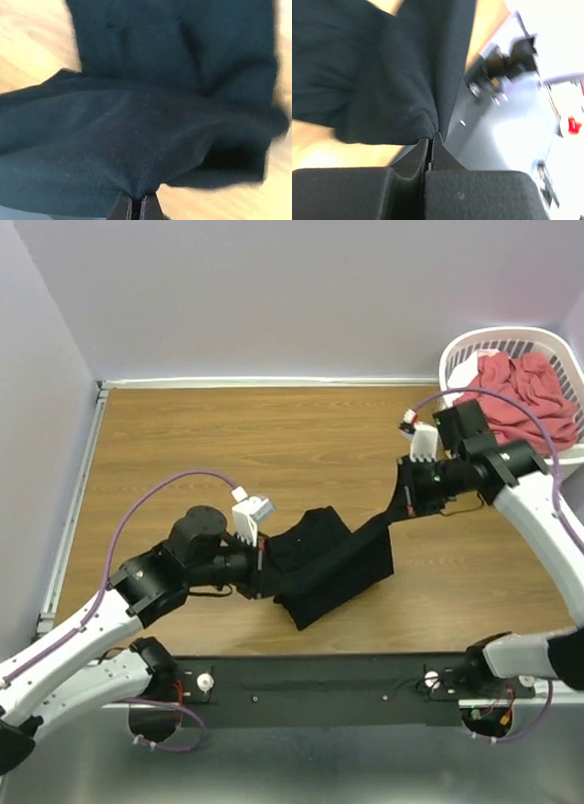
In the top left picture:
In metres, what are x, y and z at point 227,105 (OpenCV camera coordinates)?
(0.065, -0.004, 0.284)

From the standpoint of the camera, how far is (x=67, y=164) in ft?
0.549

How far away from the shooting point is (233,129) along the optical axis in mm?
255

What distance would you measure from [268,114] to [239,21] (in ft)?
0.265

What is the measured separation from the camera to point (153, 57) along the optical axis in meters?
0.346

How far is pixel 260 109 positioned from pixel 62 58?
0.244m

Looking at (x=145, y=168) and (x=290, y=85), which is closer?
(x=145, y=168)

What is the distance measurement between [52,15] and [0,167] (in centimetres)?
26.2

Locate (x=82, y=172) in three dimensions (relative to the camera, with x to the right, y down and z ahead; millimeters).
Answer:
(-29, 28, 161)

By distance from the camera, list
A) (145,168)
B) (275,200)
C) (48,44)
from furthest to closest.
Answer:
1. (48,44)
2. (275,200)
3. (145,168)

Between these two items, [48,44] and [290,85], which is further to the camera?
[48,44]

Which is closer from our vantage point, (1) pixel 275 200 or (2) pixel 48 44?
(1) pixel 275 200

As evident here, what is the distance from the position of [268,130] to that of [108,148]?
0.524 feet

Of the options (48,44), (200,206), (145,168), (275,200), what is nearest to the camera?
(145,168)

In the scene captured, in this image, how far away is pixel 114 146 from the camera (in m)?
0.164

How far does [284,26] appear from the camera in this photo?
0.965 feet

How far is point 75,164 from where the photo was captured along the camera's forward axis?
0.165 meters

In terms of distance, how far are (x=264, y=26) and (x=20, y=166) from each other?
21.6 cm

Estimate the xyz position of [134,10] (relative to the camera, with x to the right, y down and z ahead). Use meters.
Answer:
(-0.011, -0.092, 0.349)

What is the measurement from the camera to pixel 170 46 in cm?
33.5

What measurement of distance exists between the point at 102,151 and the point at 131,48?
0.211 metres

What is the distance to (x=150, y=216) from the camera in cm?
10.8

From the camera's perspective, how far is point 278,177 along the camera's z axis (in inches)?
12.88
